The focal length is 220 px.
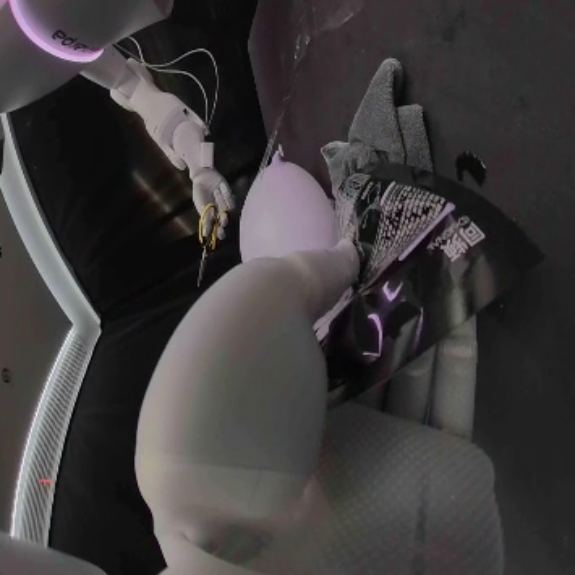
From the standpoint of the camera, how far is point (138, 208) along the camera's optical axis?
4.111ft

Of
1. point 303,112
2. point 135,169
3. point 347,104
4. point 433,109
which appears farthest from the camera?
point 135,169

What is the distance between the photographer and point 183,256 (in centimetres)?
151.1

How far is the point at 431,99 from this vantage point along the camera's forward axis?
104 millimetres

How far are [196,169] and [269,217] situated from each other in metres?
0.26

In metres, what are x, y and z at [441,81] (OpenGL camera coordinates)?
(0.092, 0.102, -0.091)

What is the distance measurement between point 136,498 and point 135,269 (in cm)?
123.4

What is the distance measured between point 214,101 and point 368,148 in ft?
3.89

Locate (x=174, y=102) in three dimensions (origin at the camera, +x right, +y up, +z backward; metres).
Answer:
(-0.270, 0.344, -0.411)

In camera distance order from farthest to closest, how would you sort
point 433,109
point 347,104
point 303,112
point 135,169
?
point 135,169, point 303,112, point 347,104, point 433,109

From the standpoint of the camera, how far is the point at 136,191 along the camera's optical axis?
3.962 ft

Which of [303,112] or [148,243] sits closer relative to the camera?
[303,112]

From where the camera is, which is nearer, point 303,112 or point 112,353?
point 303,112

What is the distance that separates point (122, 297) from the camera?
145.7 cm

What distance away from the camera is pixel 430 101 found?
0.11 m

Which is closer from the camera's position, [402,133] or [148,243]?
[402,133]

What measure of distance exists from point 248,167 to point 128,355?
3.974ft

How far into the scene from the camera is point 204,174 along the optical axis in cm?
42.6

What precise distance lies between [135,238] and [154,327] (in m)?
0.52

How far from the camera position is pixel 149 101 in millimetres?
413

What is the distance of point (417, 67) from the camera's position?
0.341ft

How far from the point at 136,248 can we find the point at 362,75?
1.65 m

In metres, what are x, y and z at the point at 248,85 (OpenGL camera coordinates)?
(-0.230, 0.906, -1.030)
